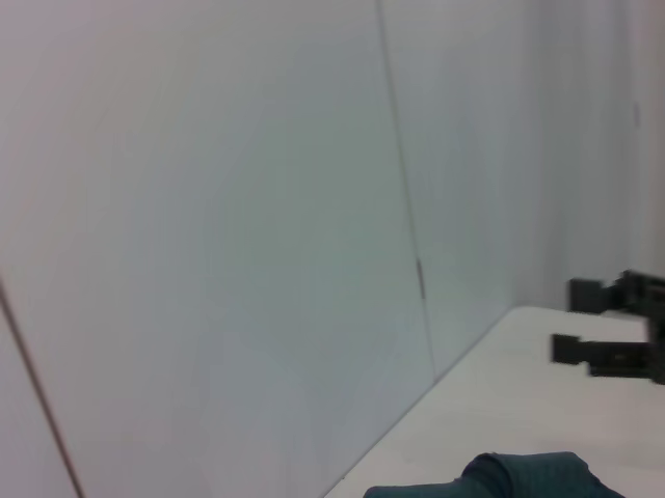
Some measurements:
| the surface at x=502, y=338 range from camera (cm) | 77.5 |
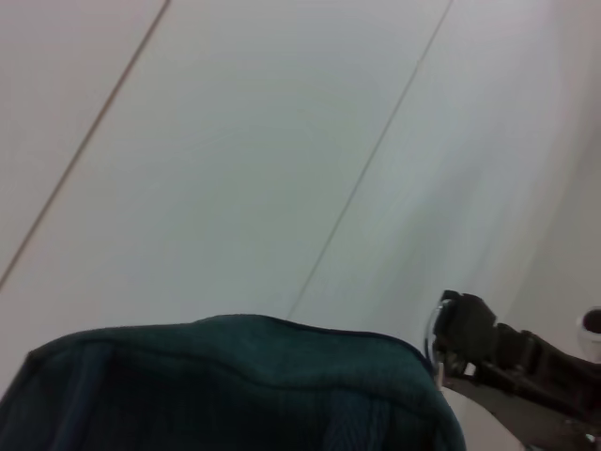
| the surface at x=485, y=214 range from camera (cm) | 119.5 |
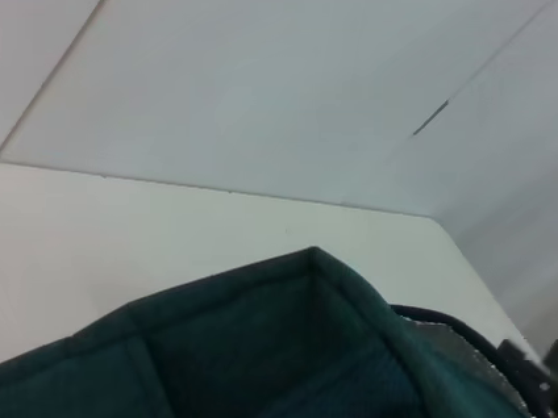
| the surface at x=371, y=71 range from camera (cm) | 63.1 |
